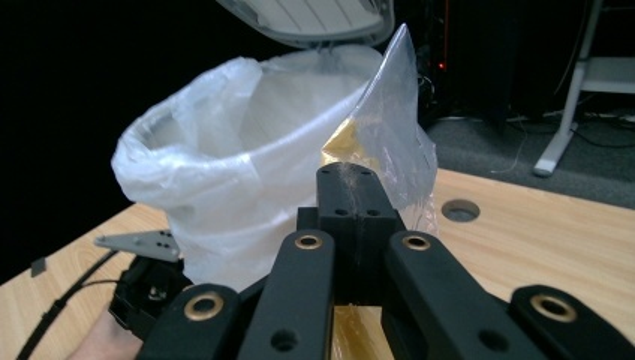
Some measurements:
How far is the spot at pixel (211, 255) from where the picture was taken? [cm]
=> 22.8 cm
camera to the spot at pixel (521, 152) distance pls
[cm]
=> 154.8 cm
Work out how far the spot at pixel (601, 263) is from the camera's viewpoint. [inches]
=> 13.5 in
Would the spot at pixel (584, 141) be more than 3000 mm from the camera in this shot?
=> no
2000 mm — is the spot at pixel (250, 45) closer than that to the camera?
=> yes
